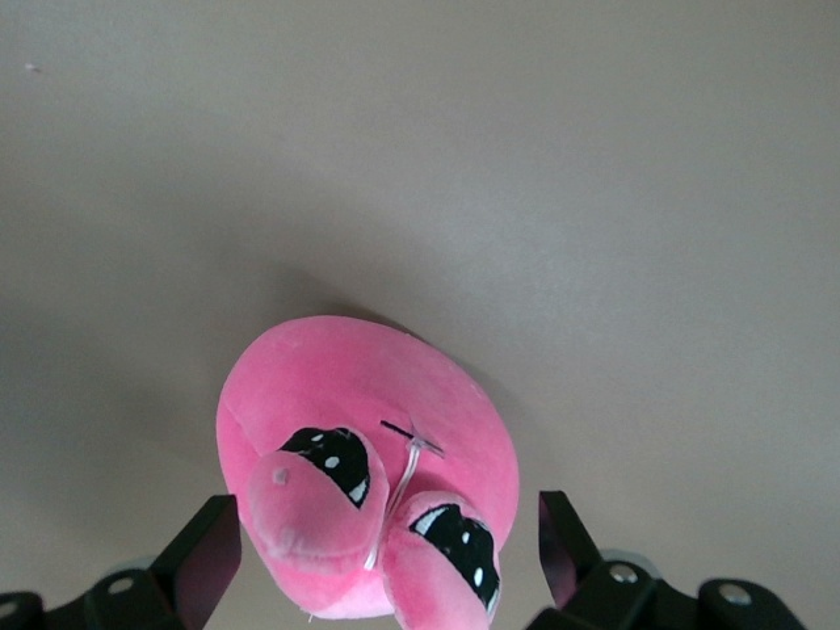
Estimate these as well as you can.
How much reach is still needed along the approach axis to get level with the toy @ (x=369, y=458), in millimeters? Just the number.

40

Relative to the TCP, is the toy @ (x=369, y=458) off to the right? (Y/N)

N

